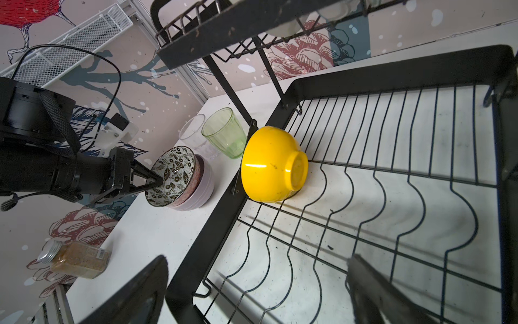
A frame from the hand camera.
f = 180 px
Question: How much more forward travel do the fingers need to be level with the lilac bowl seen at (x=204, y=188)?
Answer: The forward distance from the fingertips along the approach axis to the lilac bowl seen at (x=204, y=188) is 9.3 inches.

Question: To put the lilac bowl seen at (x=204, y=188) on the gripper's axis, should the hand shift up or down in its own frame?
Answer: To aim directly at the lilac bowl seen at (x=204, y=188), the end effector must shift, in its own frame, down.

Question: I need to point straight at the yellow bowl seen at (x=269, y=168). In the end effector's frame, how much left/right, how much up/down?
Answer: In the gripper's frame, pointing the fingers straight at the yellow bowl seen at (x=269, y=168) calls for a shift of 0.6 inches to the right and 1.0 inches down.

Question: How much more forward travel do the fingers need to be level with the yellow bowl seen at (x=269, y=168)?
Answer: The forward distance from the fingertips along the approach axis to the yellow bowl seen at (x=269, y=168) is 5.5 inches.

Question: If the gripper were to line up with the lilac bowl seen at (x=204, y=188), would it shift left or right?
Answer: Compared with the jaws, the lilac bowl seen at (x=204, y=188) is off to the left.

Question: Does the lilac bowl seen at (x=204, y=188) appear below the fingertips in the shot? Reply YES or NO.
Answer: NO.

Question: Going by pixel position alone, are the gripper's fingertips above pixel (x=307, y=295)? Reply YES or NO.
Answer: YES.

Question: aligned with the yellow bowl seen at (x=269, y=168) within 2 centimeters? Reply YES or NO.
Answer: NO

